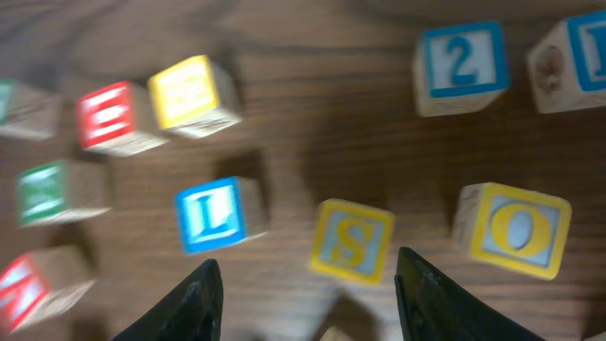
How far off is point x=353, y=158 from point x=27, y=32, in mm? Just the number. 260
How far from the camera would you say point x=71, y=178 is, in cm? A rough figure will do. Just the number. 17
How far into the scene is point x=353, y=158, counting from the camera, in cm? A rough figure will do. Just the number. 16
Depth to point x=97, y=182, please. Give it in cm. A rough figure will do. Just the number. 19
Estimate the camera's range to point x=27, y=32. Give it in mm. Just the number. 228
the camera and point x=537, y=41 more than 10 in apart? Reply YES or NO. NO
